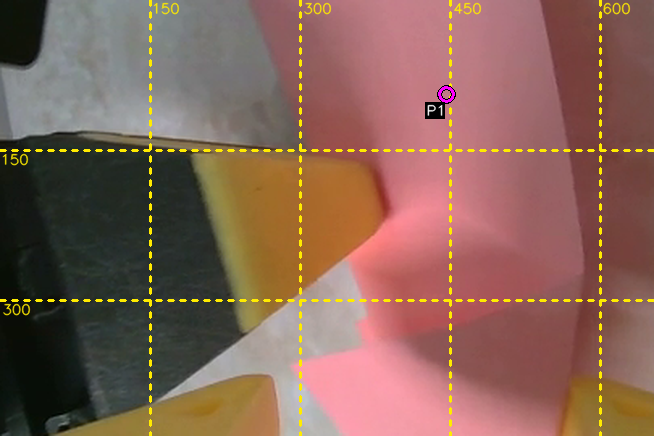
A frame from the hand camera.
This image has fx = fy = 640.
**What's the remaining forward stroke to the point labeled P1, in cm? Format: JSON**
{"result_cm": 6.2}

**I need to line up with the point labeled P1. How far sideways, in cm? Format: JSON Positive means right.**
{"right_cm": 0.7}

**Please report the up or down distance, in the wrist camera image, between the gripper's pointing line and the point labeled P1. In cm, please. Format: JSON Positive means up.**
{"up_cm": 2.6}

